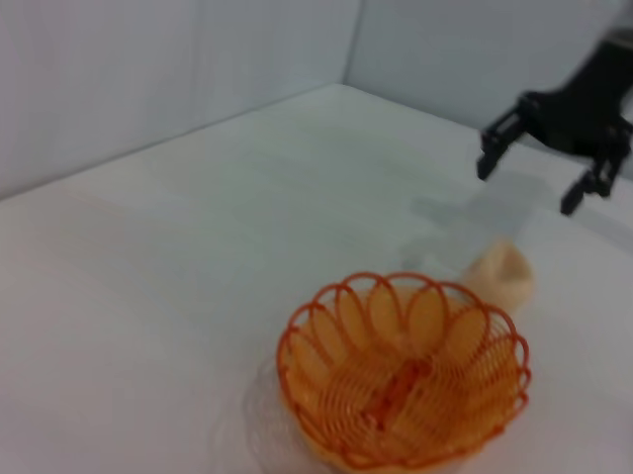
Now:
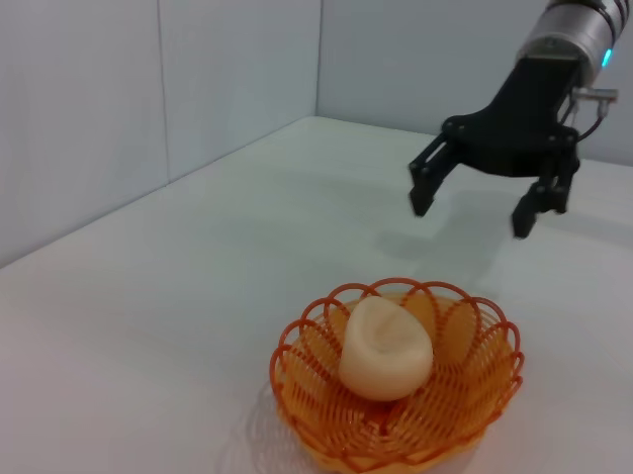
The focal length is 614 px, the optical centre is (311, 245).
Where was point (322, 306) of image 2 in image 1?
[334, 291]
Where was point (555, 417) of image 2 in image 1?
[549, 436]
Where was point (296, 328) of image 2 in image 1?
[306, 311]
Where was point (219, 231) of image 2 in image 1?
[234, 193]
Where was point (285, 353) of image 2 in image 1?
[293, 335]
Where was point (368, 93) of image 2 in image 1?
[400, 69]
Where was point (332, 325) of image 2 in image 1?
[341, 312]
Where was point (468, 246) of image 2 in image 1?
[482, 245]
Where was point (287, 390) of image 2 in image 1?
[291, 373]
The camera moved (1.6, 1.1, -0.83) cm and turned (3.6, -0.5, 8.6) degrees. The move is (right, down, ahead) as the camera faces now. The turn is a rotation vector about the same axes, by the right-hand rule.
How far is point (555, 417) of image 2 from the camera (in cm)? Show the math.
Same point in image 1: (549, 436)
Lens distortion: small
Corrected for the turn = (549, 436) rotated by (-3.6, 0.5, -8.6) degrees = (589, 440)
Disparity in x = 589 - 555 = 34 px
Pixels from centre = 589 - 311 = 278 px
Depth = (focal length · move right - pixels from centre · move ahead) / disparity = (614 · 1.6 - 278 · (-0.83)) / 34 = (982.4 - (-230.74)) / 34 = 1213.14 / 34 = 35.7 cm
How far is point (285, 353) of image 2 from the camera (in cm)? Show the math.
Same point in image 1: (293, 335)
Lens distortion: small
Corrected for the turn = (293, 335) rotated by (-3.6, 0.5, -8.6) degrees = (315, 376)
Disparity in x = 315 - 285 = 30 px
Pixels from centre = 315 - 311 = 4 px
Depth = (focal length · move right - pixels from centre · move ahead) / disparity = (614 · 1.6 - 4 · (-0.83)) / 30 = (982.4 - (-3.32)) / 30 = 985.72 / 30 = 32.9 cm
